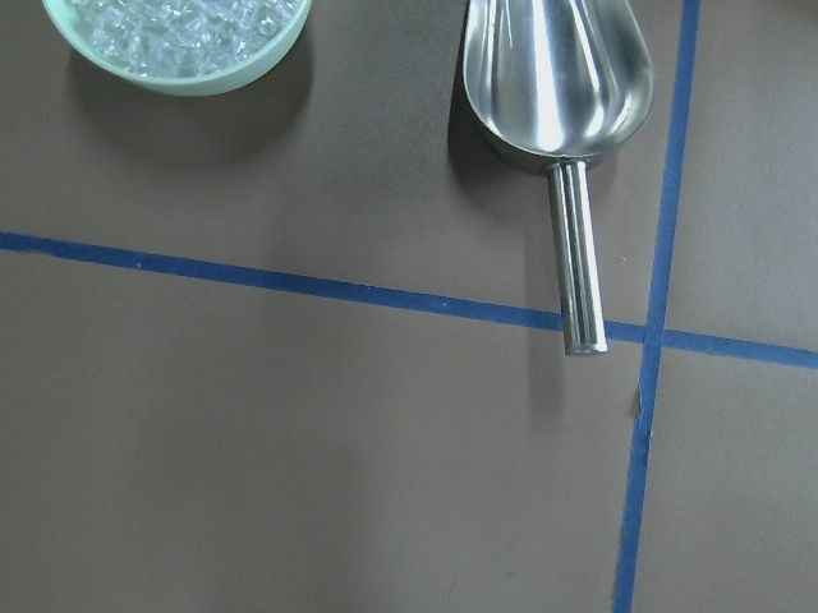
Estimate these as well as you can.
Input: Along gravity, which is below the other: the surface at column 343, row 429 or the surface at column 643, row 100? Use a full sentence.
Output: Of the surface at column 343, row 429 and the surface at column 643, row 100, the surface at column 343, row 429 is lower.
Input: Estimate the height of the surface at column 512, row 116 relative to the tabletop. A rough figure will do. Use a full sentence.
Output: Relative to the tabletop, the height of the surface at column 512, row 116 is 3 cm.
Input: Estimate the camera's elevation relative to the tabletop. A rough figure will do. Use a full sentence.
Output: The camera is 32 cm above the tabletop.
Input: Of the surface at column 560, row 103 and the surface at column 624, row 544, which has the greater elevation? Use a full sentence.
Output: The one that's higher is the surface at column 560, row 103.
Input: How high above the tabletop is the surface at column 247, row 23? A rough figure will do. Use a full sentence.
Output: Measured up from the tabletop, the surface at column 247, row 23 is at 4 cm.
